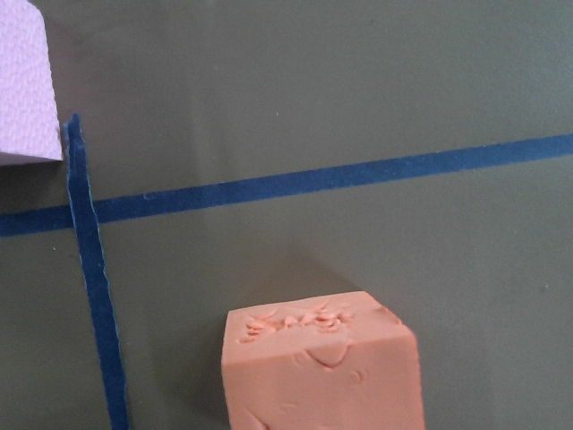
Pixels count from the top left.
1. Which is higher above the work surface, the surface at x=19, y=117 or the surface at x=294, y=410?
the surface at x=294, y=410
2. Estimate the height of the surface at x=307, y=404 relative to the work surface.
about 0.059 meters
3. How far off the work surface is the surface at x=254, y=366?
about 0.059 meters
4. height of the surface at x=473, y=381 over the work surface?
about 0.000 meters
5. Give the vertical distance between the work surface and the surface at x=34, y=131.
about 0.021 meters
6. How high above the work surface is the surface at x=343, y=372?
about 0.059 meters
